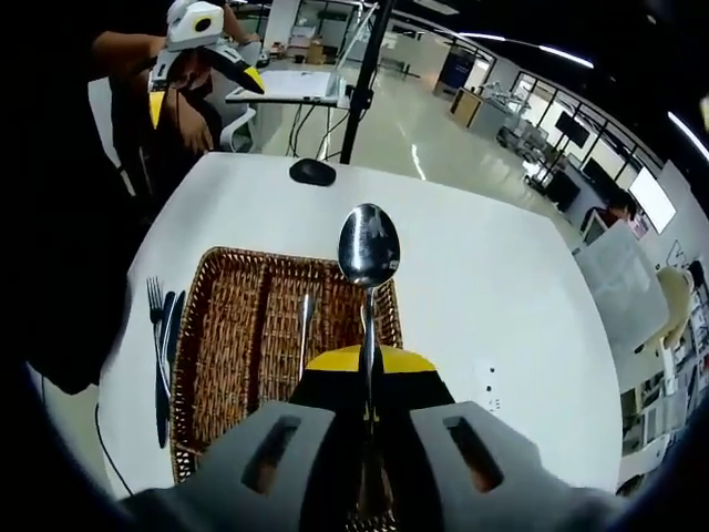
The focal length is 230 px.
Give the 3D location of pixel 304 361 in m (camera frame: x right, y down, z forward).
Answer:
(-0.074, 0.137, 0.247)

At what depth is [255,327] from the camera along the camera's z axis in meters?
0.258

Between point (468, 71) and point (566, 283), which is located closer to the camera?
point (566, 283)

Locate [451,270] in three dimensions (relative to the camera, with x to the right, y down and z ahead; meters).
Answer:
(0.154, 0.045, 0.407)

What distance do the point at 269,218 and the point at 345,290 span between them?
188 mm

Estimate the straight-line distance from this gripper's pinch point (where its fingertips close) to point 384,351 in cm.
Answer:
2.9

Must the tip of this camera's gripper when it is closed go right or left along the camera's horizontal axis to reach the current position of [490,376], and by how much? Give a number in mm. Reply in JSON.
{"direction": "right", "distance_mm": 182}

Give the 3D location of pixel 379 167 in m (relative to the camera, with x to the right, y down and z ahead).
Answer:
(0.124, -0.781, 2.237)

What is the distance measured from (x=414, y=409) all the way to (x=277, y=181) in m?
0.478

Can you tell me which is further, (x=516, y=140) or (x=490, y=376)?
(x=516, y=140)

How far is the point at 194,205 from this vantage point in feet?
1.163

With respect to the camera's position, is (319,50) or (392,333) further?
(319,50)

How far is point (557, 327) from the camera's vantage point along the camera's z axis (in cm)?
38.0

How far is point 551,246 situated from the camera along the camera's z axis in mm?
581

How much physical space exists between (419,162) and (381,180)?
2240mm

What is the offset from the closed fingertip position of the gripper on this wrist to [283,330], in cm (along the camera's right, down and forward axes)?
(-11.6, 5.0, 13.9)

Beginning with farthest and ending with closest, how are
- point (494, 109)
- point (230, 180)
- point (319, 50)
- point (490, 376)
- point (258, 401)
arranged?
point (319, 50) > point (494, 109) > point (230, 180) > point (490, 376) > point (258, 401)

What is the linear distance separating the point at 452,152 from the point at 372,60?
2.986m

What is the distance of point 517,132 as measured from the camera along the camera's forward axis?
4054mm

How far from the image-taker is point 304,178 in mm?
459

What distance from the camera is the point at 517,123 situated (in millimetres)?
3982

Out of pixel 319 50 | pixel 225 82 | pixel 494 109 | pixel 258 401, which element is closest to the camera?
pixel 258 401

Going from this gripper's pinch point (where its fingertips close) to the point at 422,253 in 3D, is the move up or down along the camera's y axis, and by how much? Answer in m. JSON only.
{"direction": "up", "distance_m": 0.043}

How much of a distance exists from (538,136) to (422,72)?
11.247 feet

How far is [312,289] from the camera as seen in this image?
0.314 metres

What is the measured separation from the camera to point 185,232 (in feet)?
1.033

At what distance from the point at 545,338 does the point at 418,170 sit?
90.76 inches
